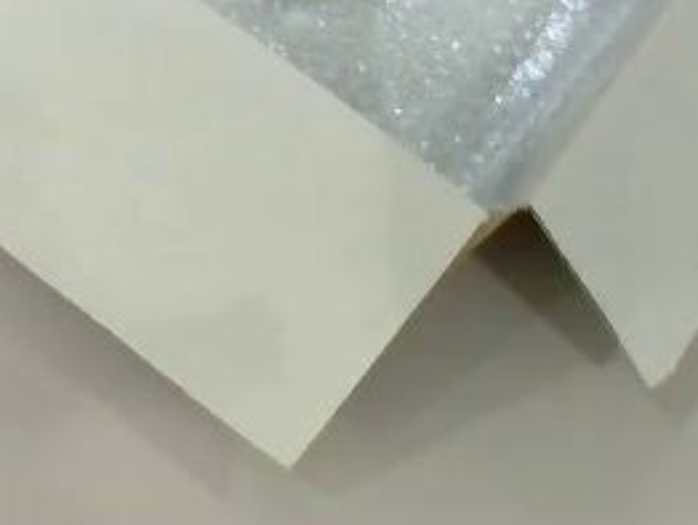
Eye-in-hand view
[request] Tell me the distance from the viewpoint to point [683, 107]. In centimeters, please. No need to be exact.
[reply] approximately 36 cm
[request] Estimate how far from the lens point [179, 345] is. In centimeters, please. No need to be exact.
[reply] approximately 37 cm
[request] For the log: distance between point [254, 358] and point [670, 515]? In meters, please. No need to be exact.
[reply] approximately 0.20 m
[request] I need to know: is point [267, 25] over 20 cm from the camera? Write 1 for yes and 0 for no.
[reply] 1
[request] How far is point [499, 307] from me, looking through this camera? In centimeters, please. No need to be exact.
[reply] approximately 42 cm
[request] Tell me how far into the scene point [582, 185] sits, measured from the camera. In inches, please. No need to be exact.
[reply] approximately 13 in
